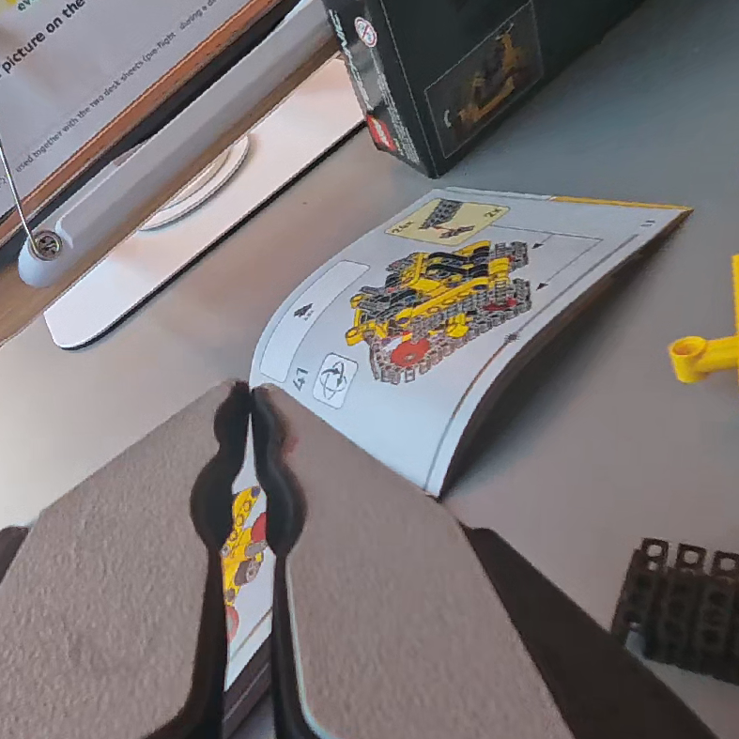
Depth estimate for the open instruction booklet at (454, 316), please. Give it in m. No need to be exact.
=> 0.24 m
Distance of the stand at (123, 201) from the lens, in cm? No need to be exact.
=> 29 cm
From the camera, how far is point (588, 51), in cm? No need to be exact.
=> 35 cm
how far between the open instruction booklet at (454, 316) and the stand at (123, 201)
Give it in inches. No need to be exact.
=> 6 in
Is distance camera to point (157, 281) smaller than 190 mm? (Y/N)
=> N
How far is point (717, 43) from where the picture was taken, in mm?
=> 308 mm
